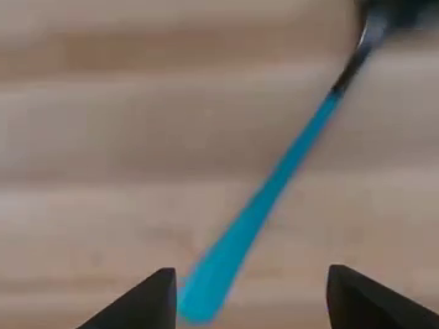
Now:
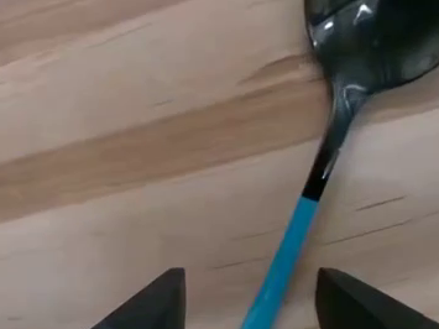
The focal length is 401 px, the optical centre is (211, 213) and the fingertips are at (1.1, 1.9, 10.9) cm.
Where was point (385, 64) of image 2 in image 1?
[408, 14]
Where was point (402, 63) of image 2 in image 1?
[416, 18]
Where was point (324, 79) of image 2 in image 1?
[358, 18]
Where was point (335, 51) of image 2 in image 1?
out of view
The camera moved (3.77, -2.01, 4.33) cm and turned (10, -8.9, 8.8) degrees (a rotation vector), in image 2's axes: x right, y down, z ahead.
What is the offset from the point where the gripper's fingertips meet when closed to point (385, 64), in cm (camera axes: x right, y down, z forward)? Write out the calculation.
Match in image 1: (408, 14)
Lens distortion: small
Corrected for the turn = (408, 14) rotated by (-10, 8.9, -8.8) degrees = (444, 50)
Parallax in x = 444 − 385 = 59 px
Pixels from centre = 444 − 211 = 233 px
Depth = (focal length × move right − pixels from centre × move ahead) / parallax = (401 × 3.77 − 233 × 4.33) / 59 = (1511.77 − 1008.89) / 59 = 502.88 / 59 = 8.5 cm
Right of the camera = (x − centre x) × depth / focal length = (385 − 211) × 8.5 / 401 = 3.7 cm
Down from the camera = (y − centre y) × depth / focal length = (64 − 213) × 8.5 / 401 = -3.2 cm
From the fingertips = (right, down, depth) − fingertips = (3.7, -3.2, 8.5) − (1.1, 1.9, 10.9) = (2.6, -5.1, -2.4) cm
Would the fingertips close on that exact spot? no
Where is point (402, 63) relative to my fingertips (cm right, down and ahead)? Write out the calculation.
Match in image 1: (416, 18)
Lens distortion: small
Corrected for the turn = (416, 18) rotated by (-10, 8.9, -8.8) degrees = (453, 52)
Parallax in x = 453 − 402 = 51 px
Pixels from centre = 453 − 211 = 242 px
Depth = (focal length × move right − pixels from centre × move ahead) / parallax = (401 × 3.77 − 242 × 4.33) / 51 = (1511.77 − 1047.86) / 51 = 463.91 / 51 = 9.1 cm
Right of the camera = (x − centre x) × depth / focal length = (402 − 211) × 9.1 / 401 = 4.3 cm
Down from the camera = (y − centre y) × depth / focal length = (63 − 213) × 9.1 / 401 = -3.4 cm
From the fingertips = (right, down, depth) − fingertips = (4.3, -3.4, 9.1) − (1.1, 1.9, 10.9) = (3.2, -5.3, -1.8) cm
Would the fingertips close on that exact spot? no
